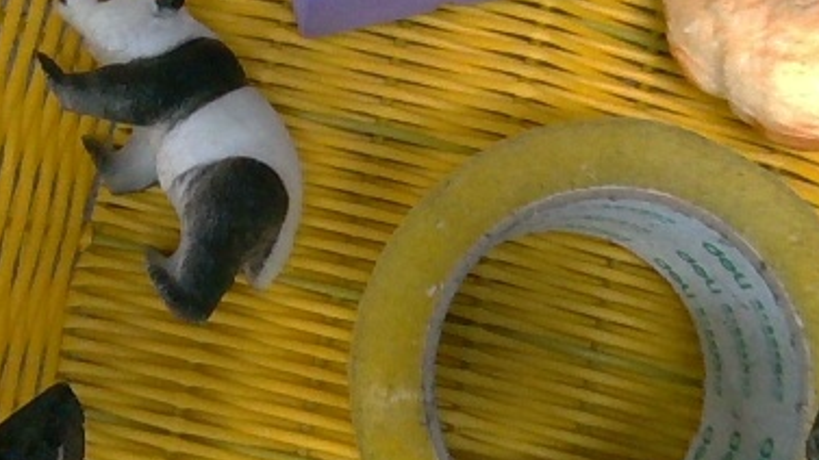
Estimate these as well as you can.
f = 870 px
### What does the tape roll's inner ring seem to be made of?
Cardboard

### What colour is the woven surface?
Yellow

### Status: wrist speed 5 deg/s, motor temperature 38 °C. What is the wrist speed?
The wrist speed is 5 deg/s.

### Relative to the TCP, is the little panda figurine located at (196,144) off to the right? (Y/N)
N

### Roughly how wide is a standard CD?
A standard CD is about 12 cm across.

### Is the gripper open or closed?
The gripper appears to be open.

